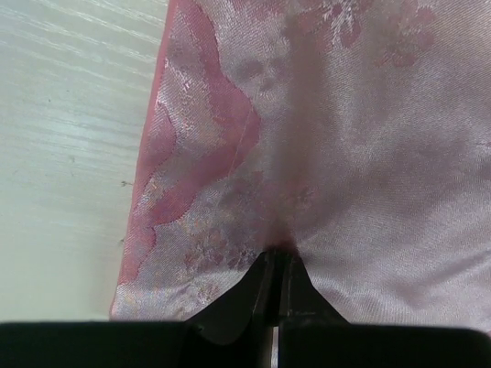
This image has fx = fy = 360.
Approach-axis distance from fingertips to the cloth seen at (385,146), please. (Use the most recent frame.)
Approx. 11 mm.

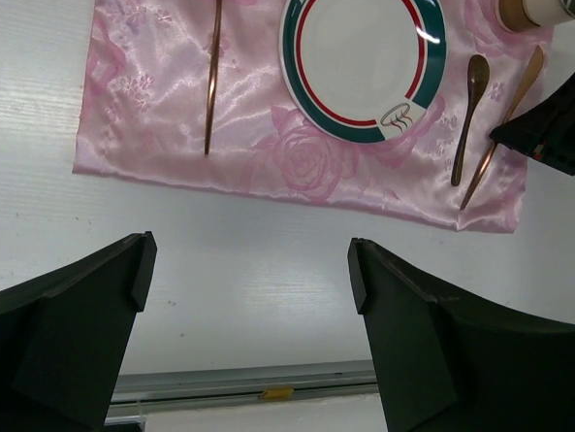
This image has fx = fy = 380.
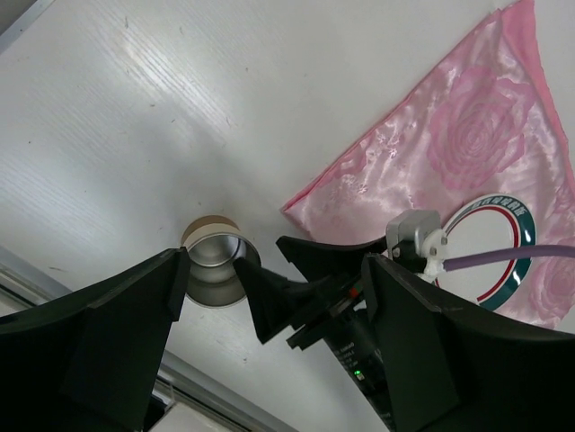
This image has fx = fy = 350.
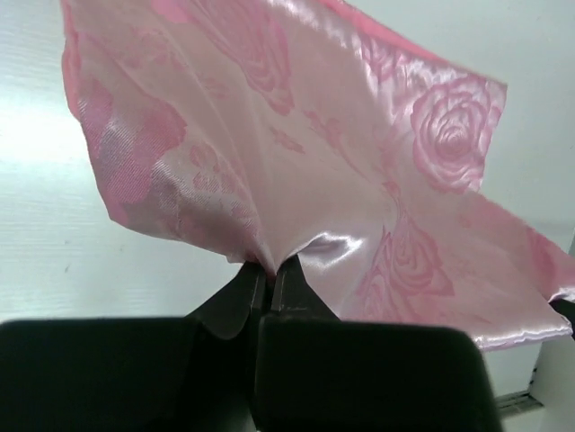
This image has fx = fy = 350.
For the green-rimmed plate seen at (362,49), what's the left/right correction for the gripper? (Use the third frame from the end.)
111 mm right, approximately.

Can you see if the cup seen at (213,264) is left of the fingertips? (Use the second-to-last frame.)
Yes

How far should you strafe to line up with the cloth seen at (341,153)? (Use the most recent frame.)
64 mm right, more or less.

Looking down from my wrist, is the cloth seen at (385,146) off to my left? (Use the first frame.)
No

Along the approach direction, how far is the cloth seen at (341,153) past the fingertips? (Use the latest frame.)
That'd be 224 mm.

